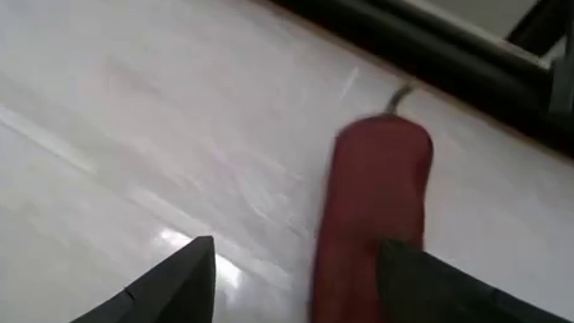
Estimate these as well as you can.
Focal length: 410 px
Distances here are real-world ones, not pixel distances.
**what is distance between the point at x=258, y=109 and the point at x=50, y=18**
Approximately 11.9 centimetres.

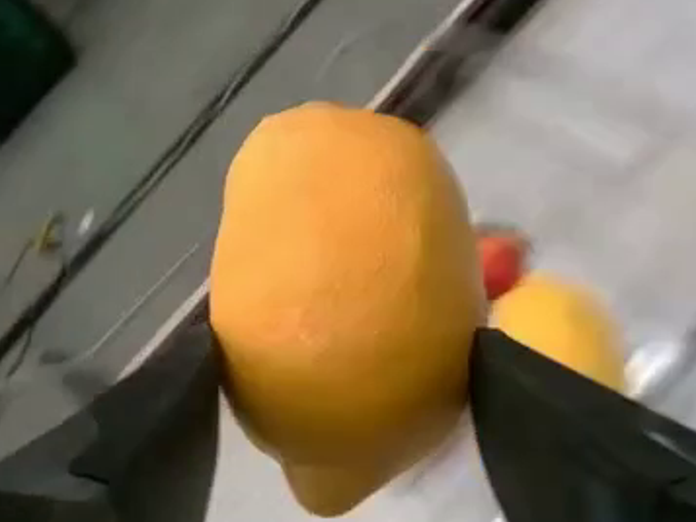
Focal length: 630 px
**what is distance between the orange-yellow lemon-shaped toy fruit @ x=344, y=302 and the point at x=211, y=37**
Approximately 217.9 centimetres.

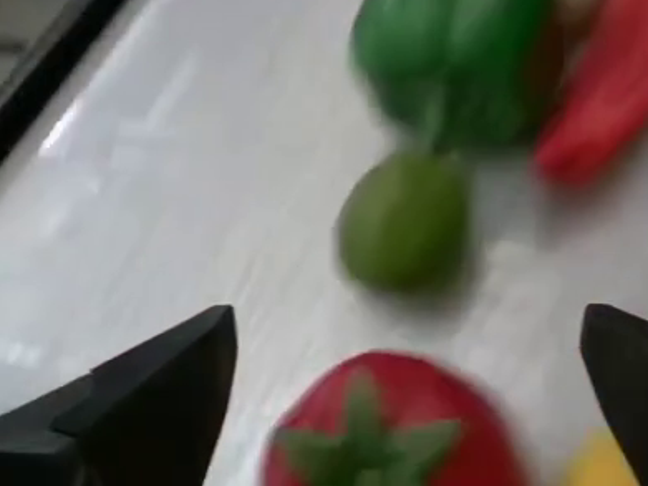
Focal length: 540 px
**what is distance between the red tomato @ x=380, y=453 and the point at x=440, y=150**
Approximately 10.8 centimetres.

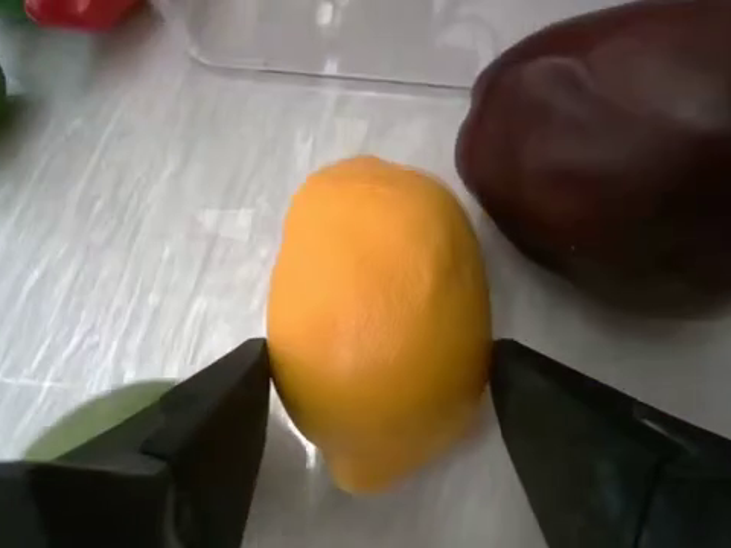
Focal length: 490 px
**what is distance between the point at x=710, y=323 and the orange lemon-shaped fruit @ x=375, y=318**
Approximately 9.7 centimetres.

